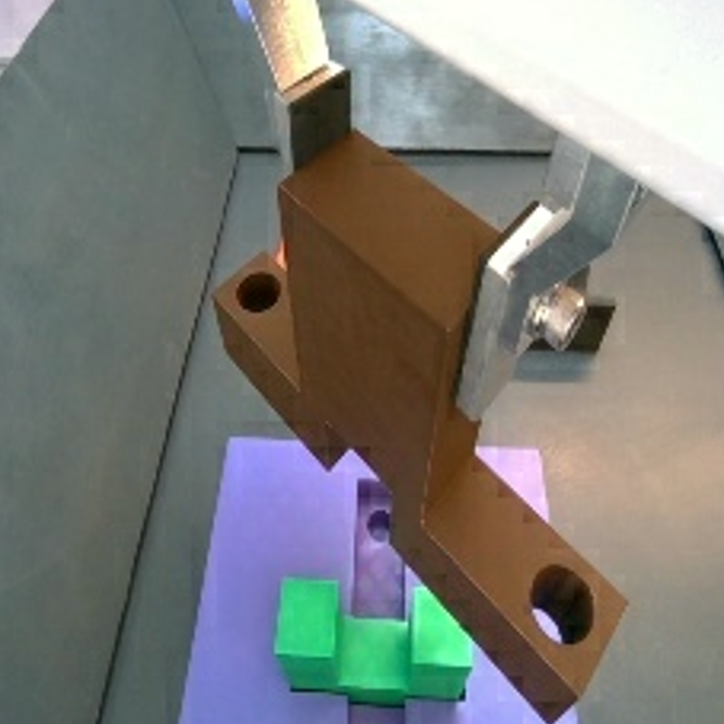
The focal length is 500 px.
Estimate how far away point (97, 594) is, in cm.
35.2
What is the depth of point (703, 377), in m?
0.45
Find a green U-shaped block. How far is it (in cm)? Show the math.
Location: (317, 645)
Edges: (275, 636), (469, 651)
Span in pixels = sqrt((469 - 275)^2 + (651 - 636)^2) = 195 px
Actual span: about 9.8 cm
Depth = focal length * actual span / span in pixels = 500 * 9.8 / 195 = 25.1 cm
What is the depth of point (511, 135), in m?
0.60
